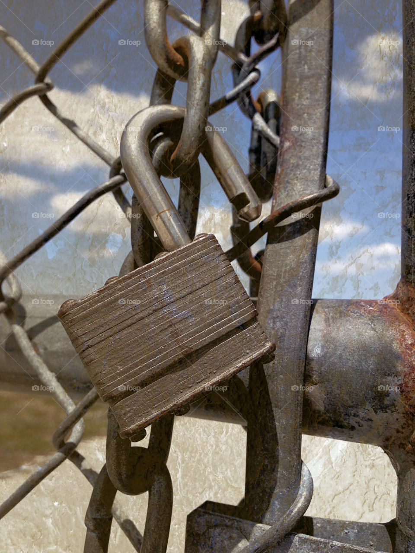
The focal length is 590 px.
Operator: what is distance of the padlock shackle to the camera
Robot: roughly 14.4 cm
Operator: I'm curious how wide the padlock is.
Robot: roughly 4.3 cm
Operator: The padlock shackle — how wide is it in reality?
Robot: roughly 2.8 cm
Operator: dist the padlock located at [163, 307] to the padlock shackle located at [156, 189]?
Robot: roughly 3.1 cm
